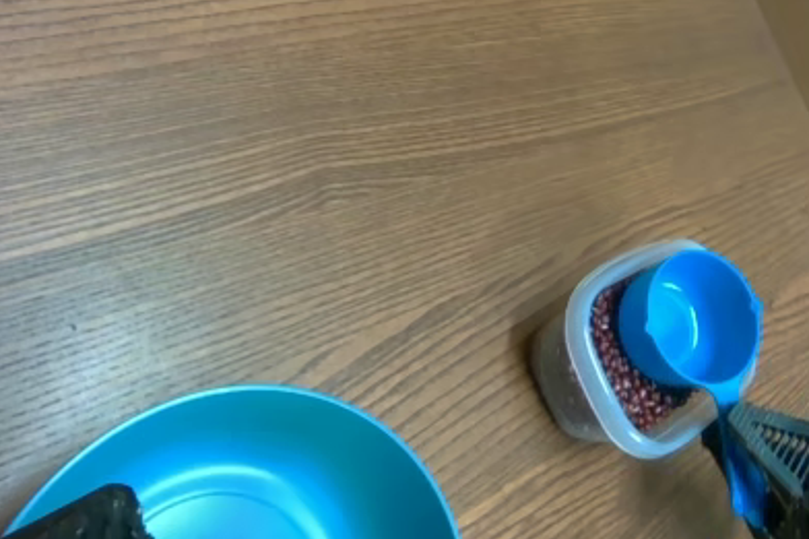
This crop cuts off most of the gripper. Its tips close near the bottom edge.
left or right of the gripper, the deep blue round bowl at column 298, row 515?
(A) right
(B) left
B
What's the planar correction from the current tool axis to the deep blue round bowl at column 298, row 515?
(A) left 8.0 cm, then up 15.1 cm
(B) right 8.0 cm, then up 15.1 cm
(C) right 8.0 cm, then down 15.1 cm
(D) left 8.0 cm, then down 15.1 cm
D
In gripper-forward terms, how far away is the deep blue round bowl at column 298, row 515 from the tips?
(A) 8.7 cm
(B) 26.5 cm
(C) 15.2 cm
C
